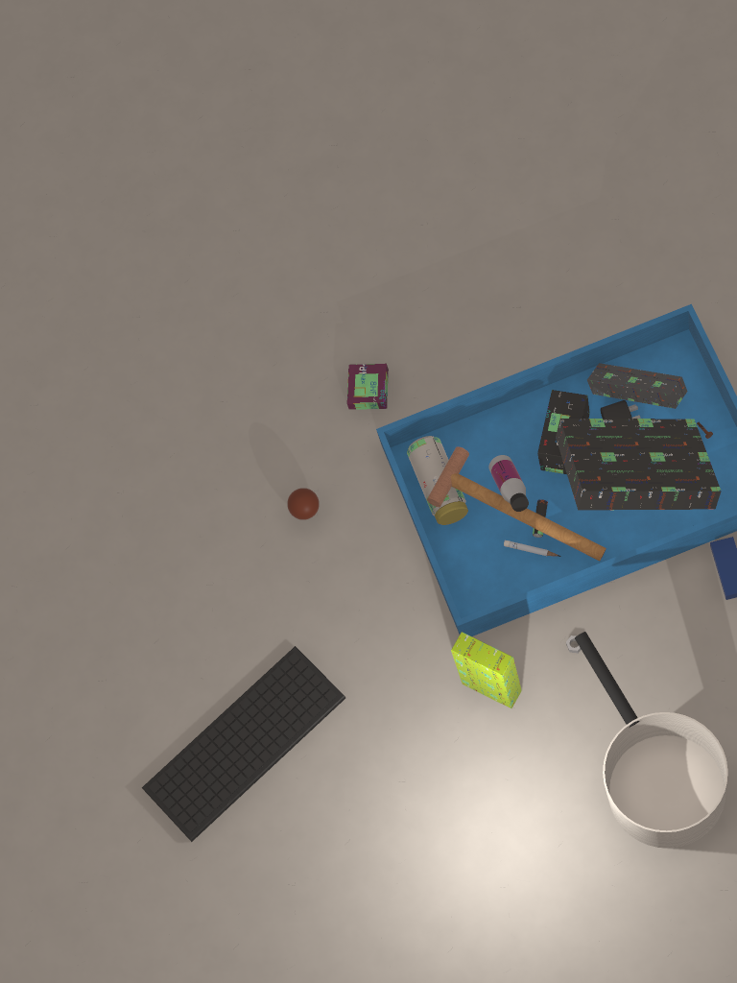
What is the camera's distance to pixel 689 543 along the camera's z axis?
393.2cm

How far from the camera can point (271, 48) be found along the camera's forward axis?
4.48m

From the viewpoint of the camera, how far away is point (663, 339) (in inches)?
162.07

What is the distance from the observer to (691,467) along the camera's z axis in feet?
12.83

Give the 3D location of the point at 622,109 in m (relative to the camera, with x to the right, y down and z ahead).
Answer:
(0.478, -0.718, 4.316)

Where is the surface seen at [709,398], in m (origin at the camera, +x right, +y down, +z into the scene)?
(0.604, -0.164, 4.059)

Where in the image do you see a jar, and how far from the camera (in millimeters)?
[428, 473], 4012 millimeters

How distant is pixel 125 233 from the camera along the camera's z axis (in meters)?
4.36

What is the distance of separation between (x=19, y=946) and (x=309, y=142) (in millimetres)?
1598

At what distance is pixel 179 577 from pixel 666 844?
3.221 feet

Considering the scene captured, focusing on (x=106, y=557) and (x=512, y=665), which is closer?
(x=512, y=665)

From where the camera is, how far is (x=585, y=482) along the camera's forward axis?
3845 millimetres

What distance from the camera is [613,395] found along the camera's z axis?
4.05 meters

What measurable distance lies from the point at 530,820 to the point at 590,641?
0.32m

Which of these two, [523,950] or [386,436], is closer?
[523,950]

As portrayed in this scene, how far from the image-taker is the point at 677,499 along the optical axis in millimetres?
3874

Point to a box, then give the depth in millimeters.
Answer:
[368,386], 4137 millimeters

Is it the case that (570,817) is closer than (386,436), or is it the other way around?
(570,817)

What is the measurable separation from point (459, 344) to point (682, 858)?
1.03 m
